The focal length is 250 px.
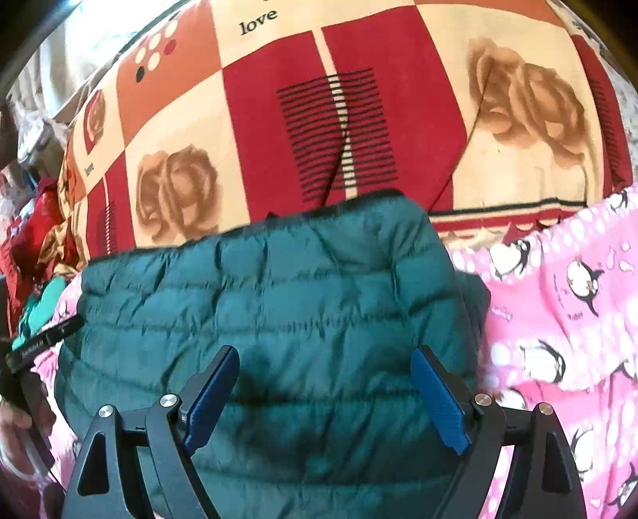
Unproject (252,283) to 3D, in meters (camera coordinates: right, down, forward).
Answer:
(-0.047, 0.000, 0.162)

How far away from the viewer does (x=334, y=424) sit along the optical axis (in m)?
0.110

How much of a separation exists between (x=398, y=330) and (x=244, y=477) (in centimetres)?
11.8

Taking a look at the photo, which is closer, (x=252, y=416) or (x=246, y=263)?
(x=252, y=416)

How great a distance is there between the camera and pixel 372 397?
114 mm

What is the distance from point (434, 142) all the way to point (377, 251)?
15.6cm

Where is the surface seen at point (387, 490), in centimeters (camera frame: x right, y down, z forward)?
(3.2, 10.1, 8.6)

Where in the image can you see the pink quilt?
(566, 319)

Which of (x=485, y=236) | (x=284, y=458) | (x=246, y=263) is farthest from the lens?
(x=485, y=236)

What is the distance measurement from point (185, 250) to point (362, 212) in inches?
6.06

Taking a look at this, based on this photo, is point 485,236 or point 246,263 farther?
point 485,236

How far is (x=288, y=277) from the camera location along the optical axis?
158 millimetres

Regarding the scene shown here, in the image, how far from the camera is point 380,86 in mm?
192

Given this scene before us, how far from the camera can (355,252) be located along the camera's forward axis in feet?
0.506

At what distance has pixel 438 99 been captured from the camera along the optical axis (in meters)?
0.182

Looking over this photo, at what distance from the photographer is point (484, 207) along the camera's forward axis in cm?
20.8

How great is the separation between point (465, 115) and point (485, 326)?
214 mm

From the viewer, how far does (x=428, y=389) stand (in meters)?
0.092
